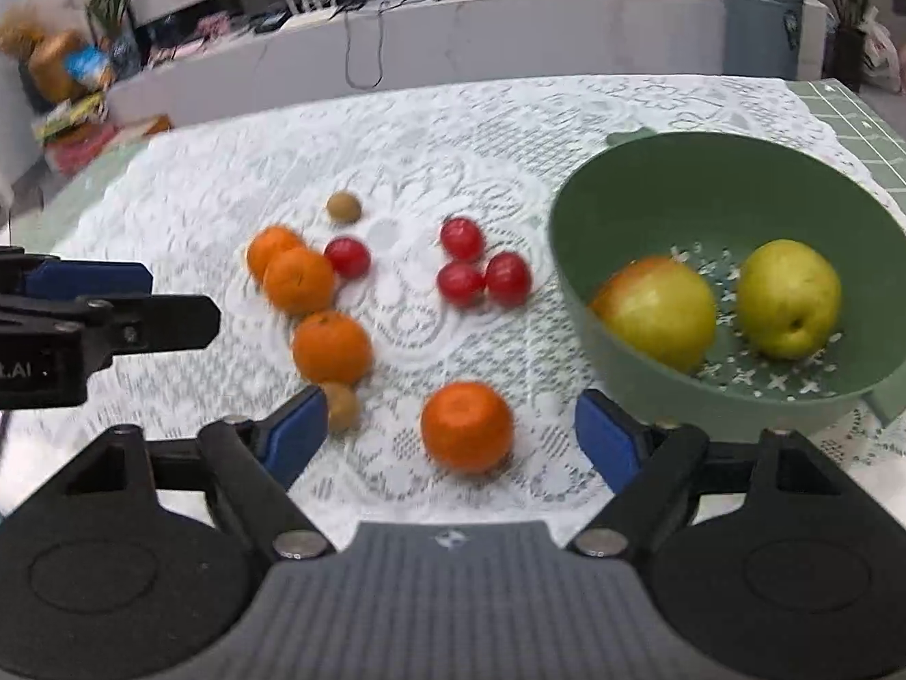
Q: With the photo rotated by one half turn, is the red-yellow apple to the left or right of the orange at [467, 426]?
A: left
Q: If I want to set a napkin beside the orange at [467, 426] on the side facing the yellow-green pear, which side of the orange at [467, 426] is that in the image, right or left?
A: right
